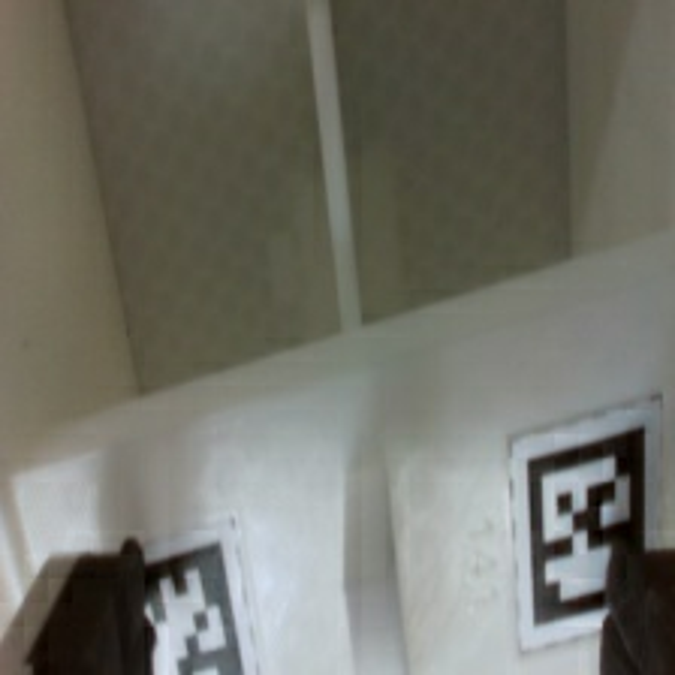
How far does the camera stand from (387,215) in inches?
5.21

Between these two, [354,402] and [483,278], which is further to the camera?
[483,278]

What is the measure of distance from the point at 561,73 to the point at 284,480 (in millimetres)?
95

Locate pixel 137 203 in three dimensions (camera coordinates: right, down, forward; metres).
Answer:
(-0.056, -0.020, 0.131)

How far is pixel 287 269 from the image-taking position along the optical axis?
135mm

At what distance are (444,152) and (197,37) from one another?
0.07 metres

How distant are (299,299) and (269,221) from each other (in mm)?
15

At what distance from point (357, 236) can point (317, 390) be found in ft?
0.18

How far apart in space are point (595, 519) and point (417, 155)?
69 mm

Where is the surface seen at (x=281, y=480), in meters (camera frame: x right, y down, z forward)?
(-0.011, 0.015, 0.085)

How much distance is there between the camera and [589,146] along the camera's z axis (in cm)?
12.5

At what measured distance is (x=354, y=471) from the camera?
0.08 m

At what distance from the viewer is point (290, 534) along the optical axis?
8.7 centimetres

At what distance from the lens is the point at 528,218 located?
0.13 meters

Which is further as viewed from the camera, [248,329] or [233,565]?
[248,329]

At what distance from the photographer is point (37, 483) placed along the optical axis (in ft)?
0.28

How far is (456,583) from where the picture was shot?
0.09 meters

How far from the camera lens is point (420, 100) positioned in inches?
5.00

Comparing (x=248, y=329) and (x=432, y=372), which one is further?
(x=248, y=329)

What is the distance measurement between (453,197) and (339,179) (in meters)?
0.03

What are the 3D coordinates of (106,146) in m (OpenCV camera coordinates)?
(-0.063, -0.028, 0.129)
